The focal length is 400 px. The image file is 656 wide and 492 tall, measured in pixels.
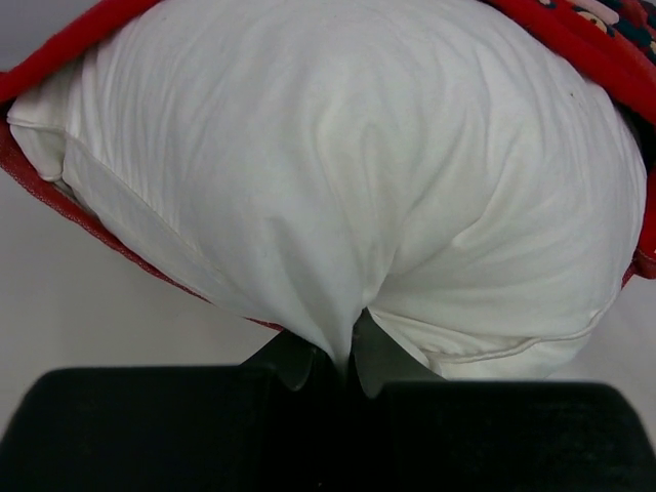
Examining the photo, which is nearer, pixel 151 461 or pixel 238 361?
pixel 151 461

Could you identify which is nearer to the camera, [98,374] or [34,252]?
[98,374]

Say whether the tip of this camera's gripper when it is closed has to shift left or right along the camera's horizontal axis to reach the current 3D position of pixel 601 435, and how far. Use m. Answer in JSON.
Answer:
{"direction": "right", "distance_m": 0.020}

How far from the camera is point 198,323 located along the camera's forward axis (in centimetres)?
41.7

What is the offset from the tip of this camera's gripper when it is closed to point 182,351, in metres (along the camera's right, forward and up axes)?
(-0.153, 0.254, -0.086)

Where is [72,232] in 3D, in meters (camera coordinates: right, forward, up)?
(-0.297, 0.450, 0.016)

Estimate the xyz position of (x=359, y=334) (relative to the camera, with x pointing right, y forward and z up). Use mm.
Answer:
(6, 98, -22)

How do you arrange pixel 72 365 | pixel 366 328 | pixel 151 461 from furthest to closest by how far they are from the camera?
pixel 72 365
pixel 366 328
pixel 151 461

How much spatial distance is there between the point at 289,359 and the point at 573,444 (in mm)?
61

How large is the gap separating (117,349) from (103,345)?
15 millimetres

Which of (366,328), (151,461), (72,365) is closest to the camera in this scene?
(151,461)

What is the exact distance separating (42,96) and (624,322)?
0.575 meters

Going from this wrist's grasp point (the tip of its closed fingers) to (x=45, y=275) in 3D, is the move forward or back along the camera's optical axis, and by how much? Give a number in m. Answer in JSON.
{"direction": "forward", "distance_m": 0.275}

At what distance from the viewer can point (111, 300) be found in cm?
41.9

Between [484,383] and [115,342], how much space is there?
443 mm

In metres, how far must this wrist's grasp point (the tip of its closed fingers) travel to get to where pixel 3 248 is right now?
0.461

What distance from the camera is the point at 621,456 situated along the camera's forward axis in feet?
0.097

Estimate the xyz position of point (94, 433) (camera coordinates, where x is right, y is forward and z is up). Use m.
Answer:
(-0.019, 0.031, -0.015)

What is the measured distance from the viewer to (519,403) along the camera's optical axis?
32 mm

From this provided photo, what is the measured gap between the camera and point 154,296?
0.426 metres

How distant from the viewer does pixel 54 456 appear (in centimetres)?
3.0

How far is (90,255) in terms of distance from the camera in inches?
17.31

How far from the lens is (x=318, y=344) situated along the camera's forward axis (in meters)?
0.093

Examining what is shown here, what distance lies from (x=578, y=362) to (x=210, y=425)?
0.506m

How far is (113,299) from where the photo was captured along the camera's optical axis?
42.0 cm
